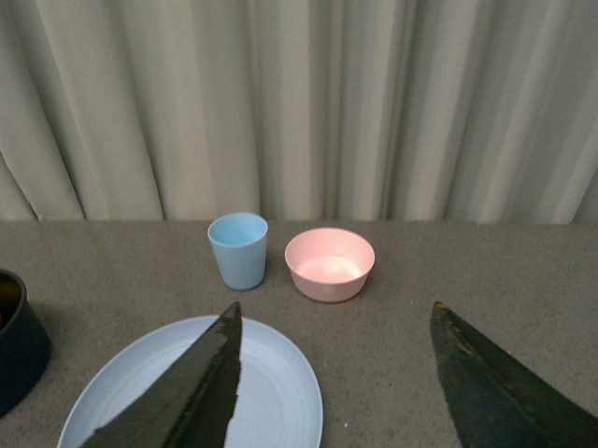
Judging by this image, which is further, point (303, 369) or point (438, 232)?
point (438, 232)

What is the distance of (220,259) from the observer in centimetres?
47.5

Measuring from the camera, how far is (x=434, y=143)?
0.59m

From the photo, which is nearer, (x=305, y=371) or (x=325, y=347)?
(x=305, y=371)

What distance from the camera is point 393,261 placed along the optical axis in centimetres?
55.8

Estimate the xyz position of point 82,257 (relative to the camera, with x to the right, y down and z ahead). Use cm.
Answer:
(-33.6, 4.5, 57.3)

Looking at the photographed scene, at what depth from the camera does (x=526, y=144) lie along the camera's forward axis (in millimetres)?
599

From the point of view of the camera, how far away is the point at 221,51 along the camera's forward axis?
20.16 inches

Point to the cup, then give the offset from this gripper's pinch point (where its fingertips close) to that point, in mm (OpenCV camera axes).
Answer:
(238, 250), offset (-82, 5, 356)

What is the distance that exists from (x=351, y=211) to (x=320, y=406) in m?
0.40

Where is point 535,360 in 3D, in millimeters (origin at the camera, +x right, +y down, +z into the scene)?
(259, 145, 403)

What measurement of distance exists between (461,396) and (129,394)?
0.37m

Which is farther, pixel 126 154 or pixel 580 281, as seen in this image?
pixel 126 154

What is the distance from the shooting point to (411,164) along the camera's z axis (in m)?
0.63

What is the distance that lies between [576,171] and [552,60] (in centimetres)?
18.5

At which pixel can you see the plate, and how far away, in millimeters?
(271, 392), 366 millimeters

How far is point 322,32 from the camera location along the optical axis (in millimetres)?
523

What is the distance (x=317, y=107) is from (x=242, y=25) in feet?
0.51

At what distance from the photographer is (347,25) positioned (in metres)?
0.53
